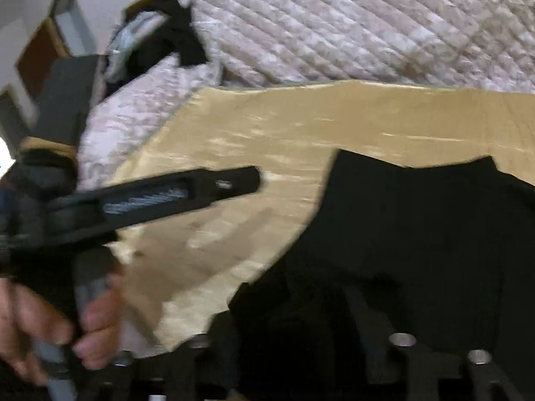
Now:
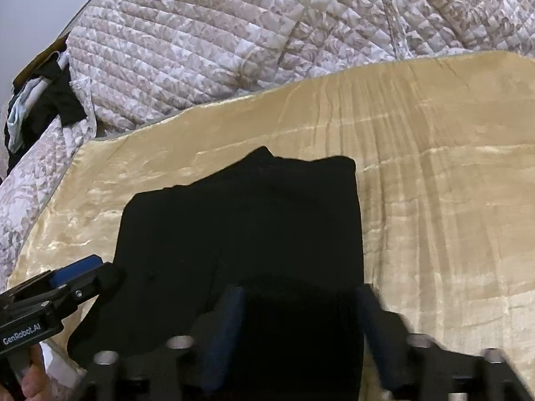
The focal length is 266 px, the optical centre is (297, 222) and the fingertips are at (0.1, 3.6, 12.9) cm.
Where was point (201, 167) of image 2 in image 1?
[397, 152]
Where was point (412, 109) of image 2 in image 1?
out of view
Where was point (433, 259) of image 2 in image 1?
out of view
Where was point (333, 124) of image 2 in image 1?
out of view
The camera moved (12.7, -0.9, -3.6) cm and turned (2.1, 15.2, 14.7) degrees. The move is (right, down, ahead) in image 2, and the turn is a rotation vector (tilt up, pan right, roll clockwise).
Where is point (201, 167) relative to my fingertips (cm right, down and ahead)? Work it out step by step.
In image 1: (397, 152)
Lens distortion: too large to triangulate
Depth by eye ~ 29.9 cm
Right of the camera ~ -11.6 cm
Down from the camera ~ -6.6 cm
From the fingertips = (right, down, depth) - fingertips = (-11.6, -6.6, 29.9) - (0.1, 3.6, 12.9) = (-11.7, -10.2, 17.0) cm
Would closing now pinch that exact spot? no
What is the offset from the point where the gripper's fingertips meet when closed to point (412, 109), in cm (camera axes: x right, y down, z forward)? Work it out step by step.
In image 1: out of view, so can't triangulate
Depth by eye ~ 23.9 cm
Right of the camera ~ 11.9 cm
Down from the camera ~ -11.7 cm
From the fingertips = (right, down, depth) - fingertips = (11.9, -11.7, 23.9) - (0.1, 3.6, 12.9) = (11.8, -15.3, 11.0) cm
Would closing now pinch that exact spot? no
